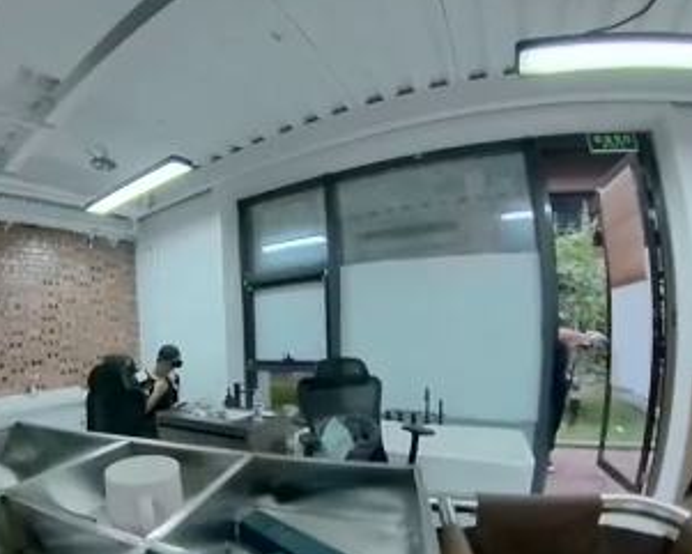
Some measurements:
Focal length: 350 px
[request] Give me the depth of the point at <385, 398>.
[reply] 104.4 in
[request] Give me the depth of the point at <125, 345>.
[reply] 119.6 in
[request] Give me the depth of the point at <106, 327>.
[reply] 113.4 in
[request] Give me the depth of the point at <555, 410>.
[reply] 90.2 in
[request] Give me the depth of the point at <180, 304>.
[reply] 118.5 in
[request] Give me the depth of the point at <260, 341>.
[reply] 118.5 in
